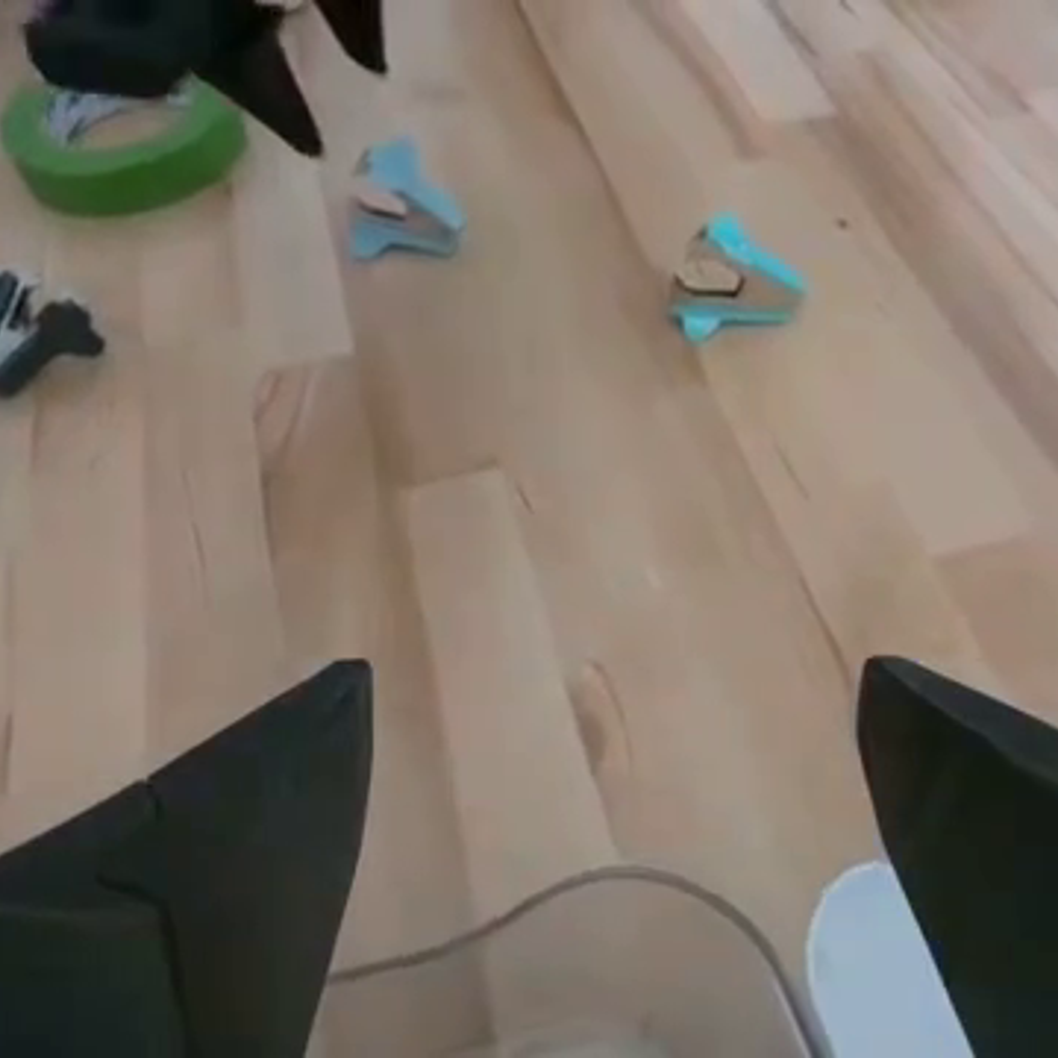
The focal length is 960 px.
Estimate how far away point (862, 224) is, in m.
0.45
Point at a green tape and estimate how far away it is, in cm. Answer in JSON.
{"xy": [89, 180], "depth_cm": 46.8}
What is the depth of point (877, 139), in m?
0.49
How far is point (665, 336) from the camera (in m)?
0.41
